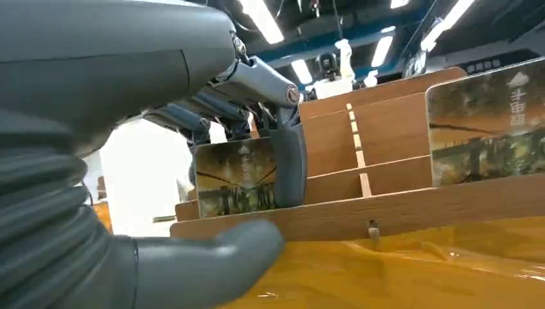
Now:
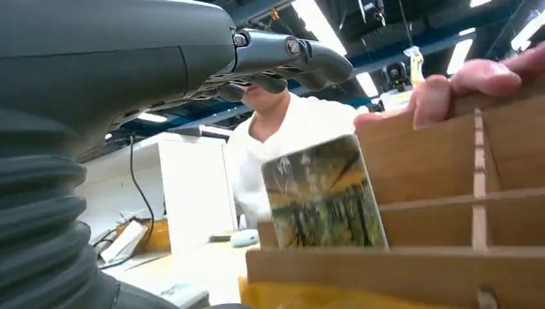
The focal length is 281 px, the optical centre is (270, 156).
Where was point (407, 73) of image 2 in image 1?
[337, 64]
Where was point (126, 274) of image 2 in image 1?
hidden
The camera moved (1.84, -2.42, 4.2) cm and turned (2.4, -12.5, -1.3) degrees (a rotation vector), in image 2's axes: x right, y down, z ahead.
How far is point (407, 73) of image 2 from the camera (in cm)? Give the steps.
Same point in image 1: (337, 64)
Lens distortion: small
Corrected for the turn = (337, 64) rotated by (-2.4, 12.5, 1.3) degrees = (407, 72)
Shift in y = 72 - 73 = -1 px, too small to triangulate
Depth ≈ 196.0 cm
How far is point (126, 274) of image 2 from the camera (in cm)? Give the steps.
Same point in image 1: hidden, so can't triangulate
Depth ≈ 43.5 cm
